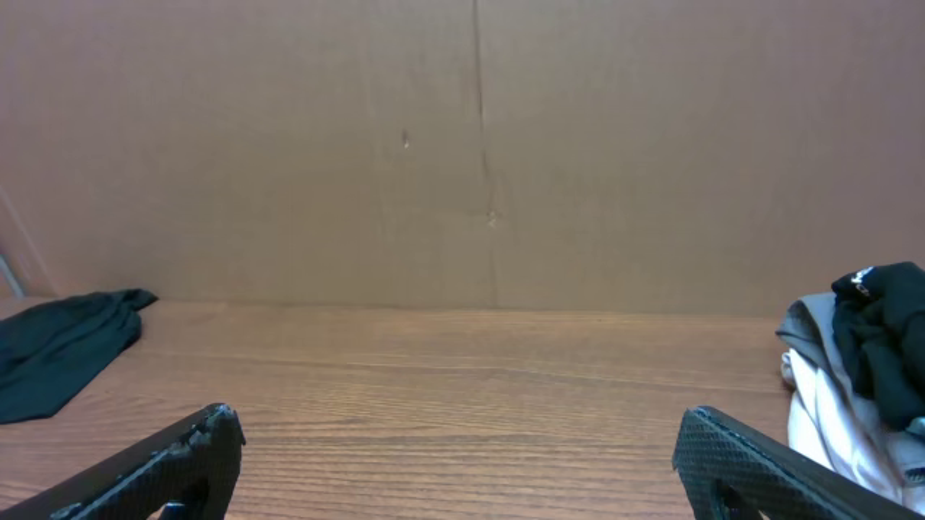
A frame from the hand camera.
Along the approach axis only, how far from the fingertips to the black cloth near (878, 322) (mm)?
210
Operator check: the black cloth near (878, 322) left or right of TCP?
right
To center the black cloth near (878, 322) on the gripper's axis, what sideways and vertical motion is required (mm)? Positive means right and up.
(295, -107)
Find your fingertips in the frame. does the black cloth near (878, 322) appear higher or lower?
higher
